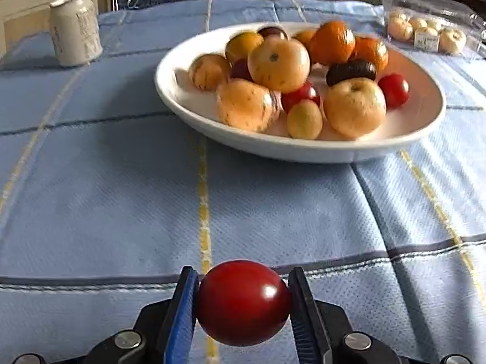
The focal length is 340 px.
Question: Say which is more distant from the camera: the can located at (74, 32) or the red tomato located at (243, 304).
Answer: can

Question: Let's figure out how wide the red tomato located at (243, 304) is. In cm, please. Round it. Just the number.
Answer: 3

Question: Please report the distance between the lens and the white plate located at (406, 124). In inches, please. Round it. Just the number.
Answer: 10

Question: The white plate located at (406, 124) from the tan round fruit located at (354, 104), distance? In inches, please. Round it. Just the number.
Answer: 3

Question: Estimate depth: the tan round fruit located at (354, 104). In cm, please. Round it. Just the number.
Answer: 22

